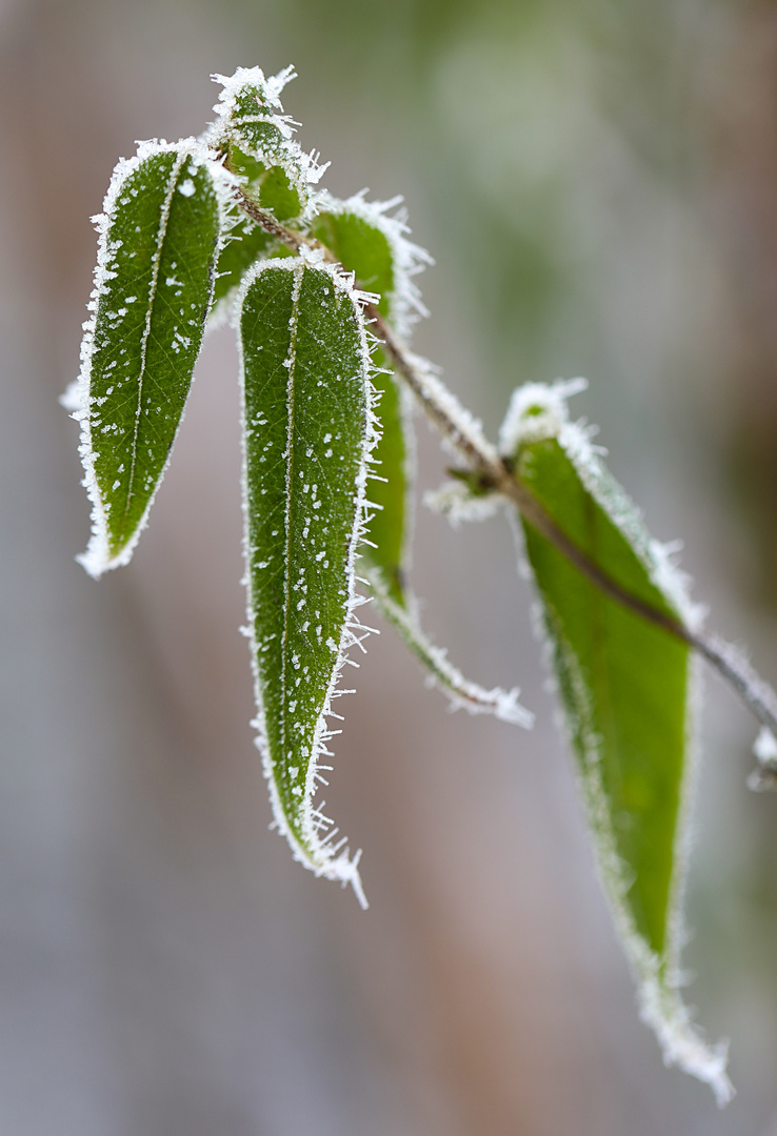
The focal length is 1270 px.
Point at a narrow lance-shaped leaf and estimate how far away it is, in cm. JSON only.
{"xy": [621, 698], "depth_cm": 10.6}
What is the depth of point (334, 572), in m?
0.069
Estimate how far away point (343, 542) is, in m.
0.069
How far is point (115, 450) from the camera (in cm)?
6.8
